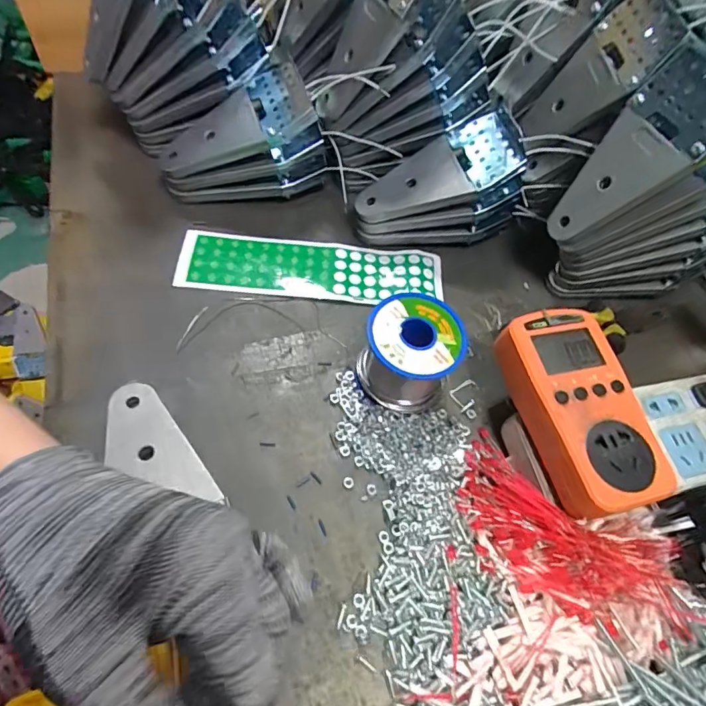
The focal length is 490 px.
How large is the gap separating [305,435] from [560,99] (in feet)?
1.106

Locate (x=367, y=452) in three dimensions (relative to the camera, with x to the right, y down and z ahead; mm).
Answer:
(10, 69, 334)

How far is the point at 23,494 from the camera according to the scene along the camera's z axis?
16.9cm

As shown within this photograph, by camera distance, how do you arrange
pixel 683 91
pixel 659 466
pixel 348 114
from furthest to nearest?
pixel 348 114
pixel 683 91
pixel 659 466

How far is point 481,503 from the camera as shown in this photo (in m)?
0.318

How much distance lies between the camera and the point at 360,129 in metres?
0.422

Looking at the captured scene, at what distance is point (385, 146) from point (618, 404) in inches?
11.58

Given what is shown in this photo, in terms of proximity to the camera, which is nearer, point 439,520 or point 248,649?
point 248,649

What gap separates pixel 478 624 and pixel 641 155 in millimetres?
325

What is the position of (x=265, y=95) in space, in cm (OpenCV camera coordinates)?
(-7.6, -22.3, 42.1)

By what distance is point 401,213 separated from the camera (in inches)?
16.44

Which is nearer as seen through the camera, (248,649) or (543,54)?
(248,649)

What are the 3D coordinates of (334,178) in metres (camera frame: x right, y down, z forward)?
(-0.017, -0.166, 0.460)

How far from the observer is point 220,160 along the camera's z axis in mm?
408

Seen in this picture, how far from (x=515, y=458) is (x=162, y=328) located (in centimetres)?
27.5

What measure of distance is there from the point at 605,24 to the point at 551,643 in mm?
435

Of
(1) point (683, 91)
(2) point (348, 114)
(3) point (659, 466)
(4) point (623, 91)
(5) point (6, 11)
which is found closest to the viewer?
(3) point (659, 466)

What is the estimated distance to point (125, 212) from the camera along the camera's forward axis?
1.422ft

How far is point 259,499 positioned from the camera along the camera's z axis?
0.312 meters

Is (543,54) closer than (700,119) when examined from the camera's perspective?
No

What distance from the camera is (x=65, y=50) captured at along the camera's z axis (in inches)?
19.69

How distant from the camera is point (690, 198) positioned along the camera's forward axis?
33.9cm

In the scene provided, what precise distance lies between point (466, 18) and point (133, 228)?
12.53 inches
